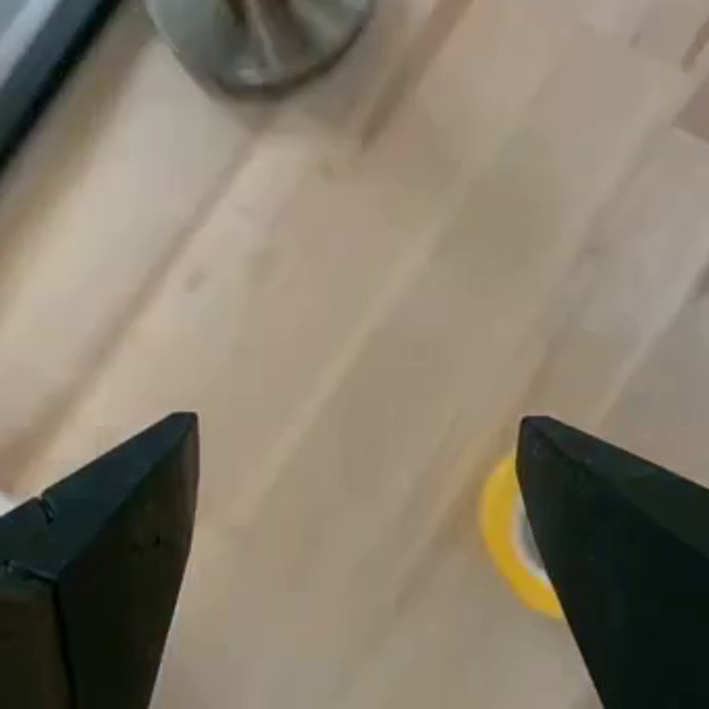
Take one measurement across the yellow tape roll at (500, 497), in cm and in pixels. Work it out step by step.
True span: about 4.8 cm
Edge pixels: (491, 474), (533, 607)
Span in pixels = sqrt((533 - 491)^2 + (607 - 474)^2) = 139 px
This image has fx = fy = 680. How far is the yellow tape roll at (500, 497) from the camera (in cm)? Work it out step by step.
Depth = focal length * true span / span in pixels = 680 * 4.8 / 139 = 23.5 cm
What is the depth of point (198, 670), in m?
0.265
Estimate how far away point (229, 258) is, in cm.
28.8
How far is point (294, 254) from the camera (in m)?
0.283
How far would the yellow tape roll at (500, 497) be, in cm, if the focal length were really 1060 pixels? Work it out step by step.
Depth = focal length * true span / span in pixels = 1060 * 4.8 / 139 = 36.6 cm
